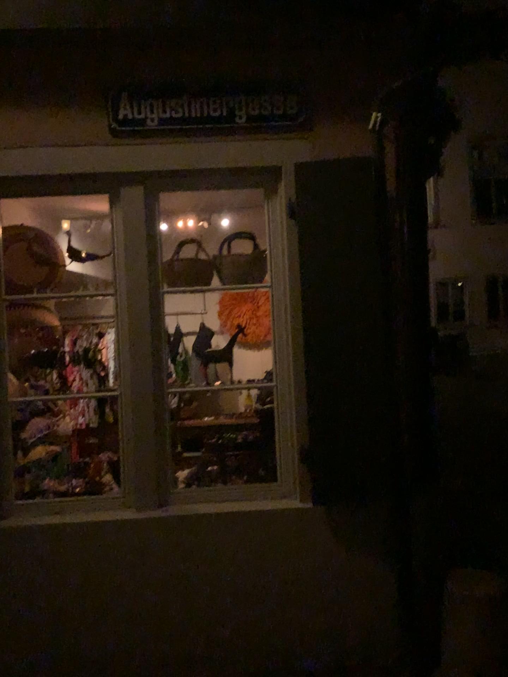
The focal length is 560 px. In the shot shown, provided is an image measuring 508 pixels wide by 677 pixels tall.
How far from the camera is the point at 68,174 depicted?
8.39 ft

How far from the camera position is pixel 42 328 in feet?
9.72

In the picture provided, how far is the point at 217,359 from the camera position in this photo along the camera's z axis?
2.68 meters

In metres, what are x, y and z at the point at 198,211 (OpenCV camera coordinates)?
(-0.40, -0.89, 4.19)

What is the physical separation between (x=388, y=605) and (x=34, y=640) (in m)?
1.57

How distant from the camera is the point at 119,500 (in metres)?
2.58

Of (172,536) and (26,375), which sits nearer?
(172,536)

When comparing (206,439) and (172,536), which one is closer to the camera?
(172,536)

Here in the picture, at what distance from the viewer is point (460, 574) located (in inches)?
95.0

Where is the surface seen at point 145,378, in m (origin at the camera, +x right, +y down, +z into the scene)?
(-0.49, 0.22, 2.59)

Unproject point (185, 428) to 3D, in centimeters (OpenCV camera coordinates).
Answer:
(-32, 46, 265)

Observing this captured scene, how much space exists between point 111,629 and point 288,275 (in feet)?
5.77

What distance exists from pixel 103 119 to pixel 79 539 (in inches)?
74.2

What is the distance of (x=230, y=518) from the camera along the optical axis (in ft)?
8.40

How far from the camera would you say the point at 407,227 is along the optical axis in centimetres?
262

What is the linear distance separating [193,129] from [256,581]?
205 cm

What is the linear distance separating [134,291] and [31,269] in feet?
3.57

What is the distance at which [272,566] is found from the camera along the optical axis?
2527 mm

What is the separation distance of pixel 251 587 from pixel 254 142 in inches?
79.0

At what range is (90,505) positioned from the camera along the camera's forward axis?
2.57 metres
